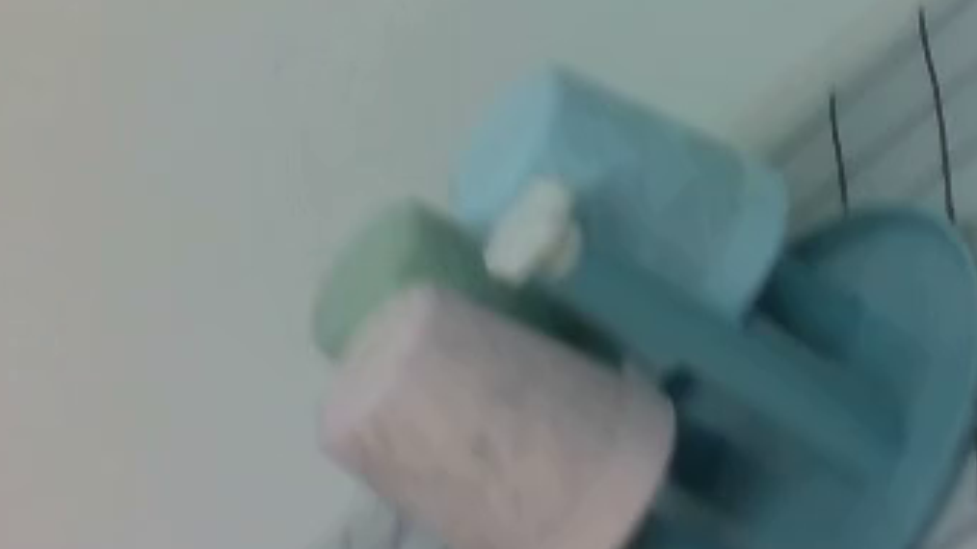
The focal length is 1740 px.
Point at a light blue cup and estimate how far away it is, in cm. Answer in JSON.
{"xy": [677, 203], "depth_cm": 45.3}
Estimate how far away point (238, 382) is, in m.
0.715
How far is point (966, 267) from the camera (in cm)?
46.8
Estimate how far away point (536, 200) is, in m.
0.440
